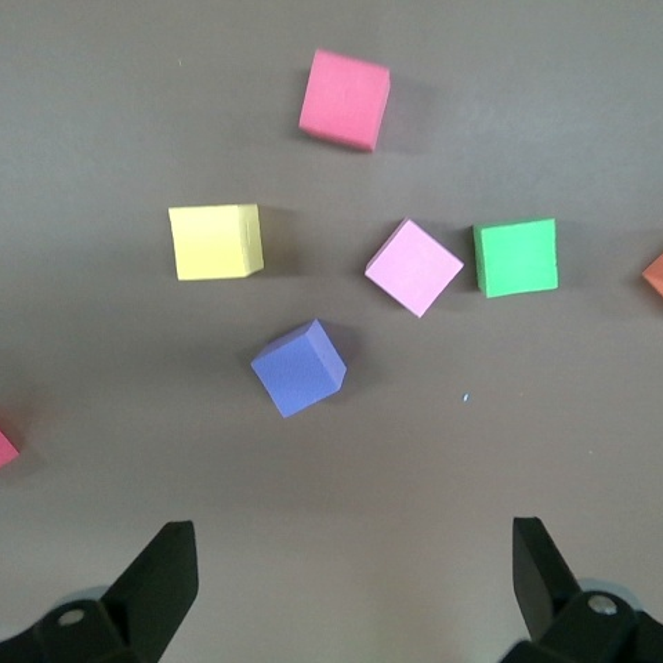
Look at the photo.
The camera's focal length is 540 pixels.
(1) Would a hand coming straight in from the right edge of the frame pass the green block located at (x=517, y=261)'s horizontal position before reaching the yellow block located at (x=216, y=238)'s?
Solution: yes
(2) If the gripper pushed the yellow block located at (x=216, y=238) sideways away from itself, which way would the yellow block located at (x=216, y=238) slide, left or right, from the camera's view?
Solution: left
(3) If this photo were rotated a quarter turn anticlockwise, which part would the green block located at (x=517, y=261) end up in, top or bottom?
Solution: top
